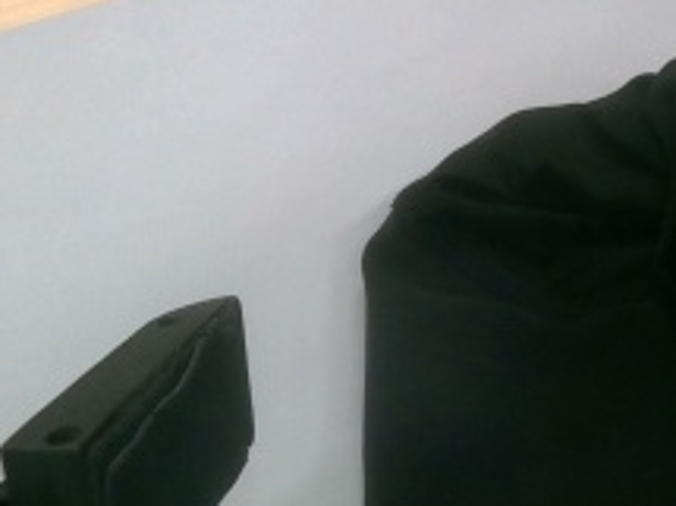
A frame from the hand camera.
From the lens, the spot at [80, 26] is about 31.4 centimeters away.
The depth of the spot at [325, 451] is 18.1 centimeters.
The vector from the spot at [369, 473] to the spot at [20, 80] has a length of 21.2 centimeters.
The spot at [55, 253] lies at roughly 23.1 centimeters from the camera.
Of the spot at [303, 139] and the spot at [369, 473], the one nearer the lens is the spot at [369, 473].
